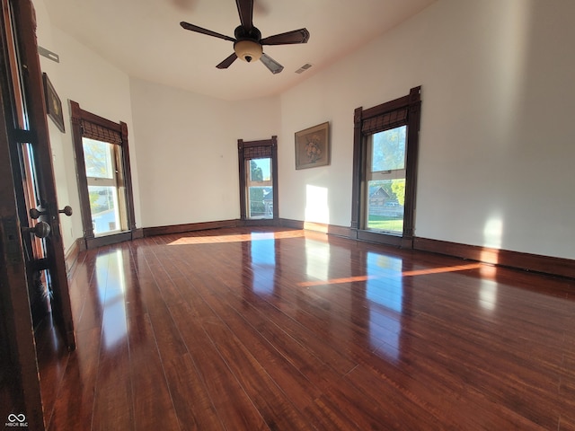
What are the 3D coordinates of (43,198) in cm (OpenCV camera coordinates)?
(-135, -9, 126)

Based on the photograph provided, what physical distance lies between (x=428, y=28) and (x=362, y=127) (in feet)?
4.93

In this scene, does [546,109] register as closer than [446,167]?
Yes

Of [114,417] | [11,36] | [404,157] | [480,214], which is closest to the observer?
[114,417]

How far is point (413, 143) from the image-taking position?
3430mm

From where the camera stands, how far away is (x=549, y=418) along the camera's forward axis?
0.92 m

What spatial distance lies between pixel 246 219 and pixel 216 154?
1.84 meters

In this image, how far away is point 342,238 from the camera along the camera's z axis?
457cm

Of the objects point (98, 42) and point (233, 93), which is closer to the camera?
point (98, 42)

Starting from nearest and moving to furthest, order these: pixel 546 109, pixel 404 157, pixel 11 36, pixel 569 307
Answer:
1. pixel 11 36
2. pixel 569 307
3. pixel 546 109
4. pixel 404 157

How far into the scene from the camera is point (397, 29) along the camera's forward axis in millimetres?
3471

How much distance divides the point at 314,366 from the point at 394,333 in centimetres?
62

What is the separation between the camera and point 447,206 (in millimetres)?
3164

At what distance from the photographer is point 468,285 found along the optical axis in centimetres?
223

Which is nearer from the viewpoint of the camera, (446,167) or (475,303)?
(475,303)

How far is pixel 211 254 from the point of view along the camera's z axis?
136 inches

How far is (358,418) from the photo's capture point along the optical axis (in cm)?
92

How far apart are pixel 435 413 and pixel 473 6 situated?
4118 millimetres

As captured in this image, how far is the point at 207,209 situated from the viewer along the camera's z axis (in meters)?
5.87

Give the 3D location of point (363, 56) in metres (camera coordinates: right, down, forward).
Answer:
(1.32, -2.77, 3.97)

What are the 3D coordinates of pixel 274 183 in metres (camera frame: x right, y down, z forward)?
(-0.35, -0.85, 6.07)

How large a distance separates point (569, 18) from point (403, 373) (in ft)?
11.6

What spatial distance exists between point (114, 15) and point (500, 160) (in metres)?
5.25
